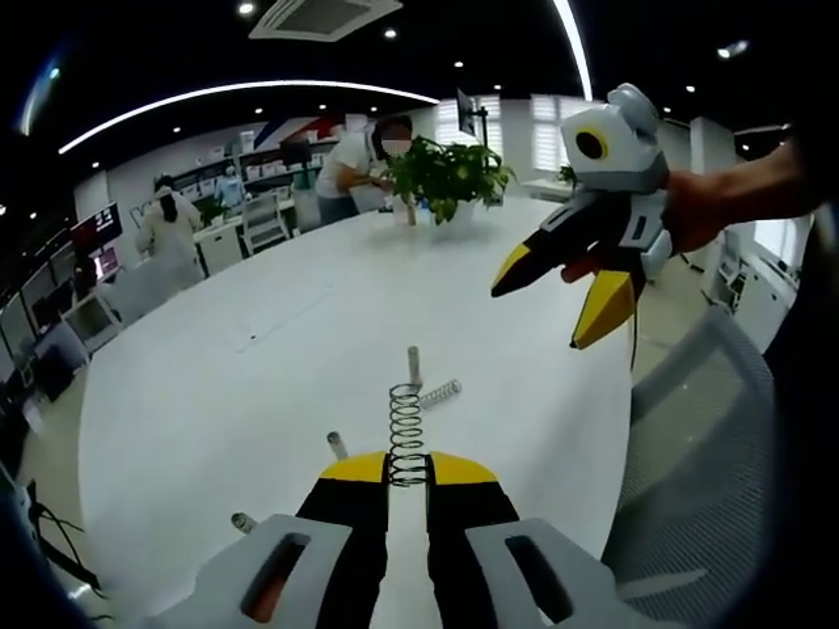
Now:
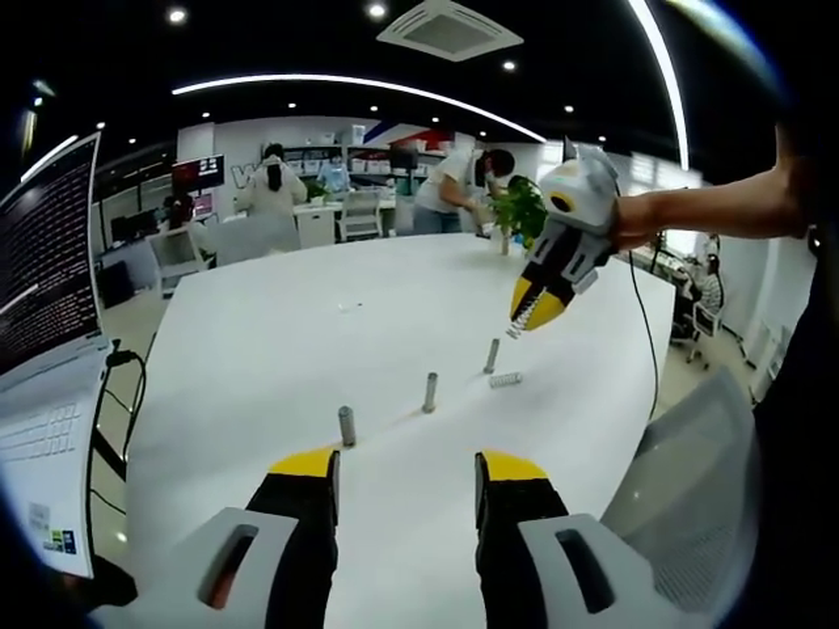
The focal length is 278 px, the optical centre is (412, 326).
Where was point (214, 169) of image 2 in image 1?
[109, 220]
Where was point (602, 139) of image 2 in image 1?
[498, 88]
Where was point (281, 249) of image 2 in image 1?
[183, 287]
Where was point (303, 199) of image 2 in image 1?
[201, 225]
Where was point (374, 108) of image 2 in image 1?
[259, 110]
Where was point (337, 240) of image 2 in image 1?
[244, 256]
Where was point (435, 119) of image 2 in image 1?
[323, 106]
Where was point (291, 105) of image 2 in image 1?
[176, 129]
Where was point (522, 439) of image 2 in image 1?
hidden
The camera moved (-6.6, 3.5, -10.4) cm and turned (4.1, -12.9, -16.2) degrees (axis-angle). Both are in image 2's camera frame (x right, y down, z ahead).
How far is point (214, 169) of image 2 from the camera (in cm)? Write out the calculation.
Same point in image 1: (109, 220)
Lens distortion: too large to triangulate
Estimated depth ≈ 212.7 cm
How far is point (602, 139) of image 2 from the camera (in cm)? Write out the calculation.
Same point in image 1: (498, 88)
Lens distortion: too large to triangulate
Estimated depth ≈ 365.7 cm
